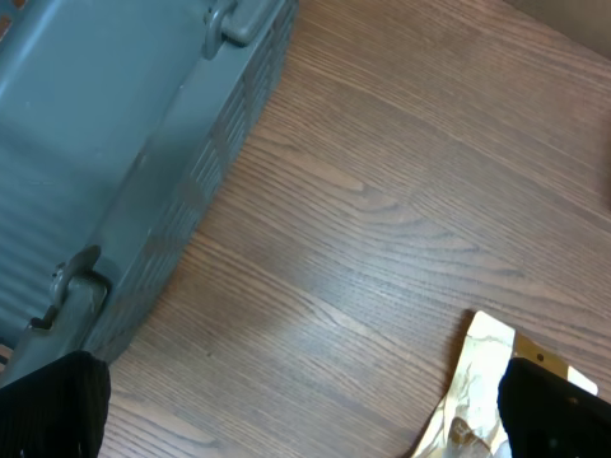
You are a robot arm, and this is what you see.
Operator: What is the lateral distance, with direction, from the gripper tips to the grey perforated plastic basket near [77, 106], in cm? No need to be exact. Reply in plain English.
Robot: 22 centimeters to the left to line up with the grey perforated plastic basket near [77, 106].
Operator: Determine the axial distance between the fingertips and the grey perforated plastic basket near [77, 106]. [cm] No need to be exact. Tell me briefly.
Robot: About 34 centimeters.
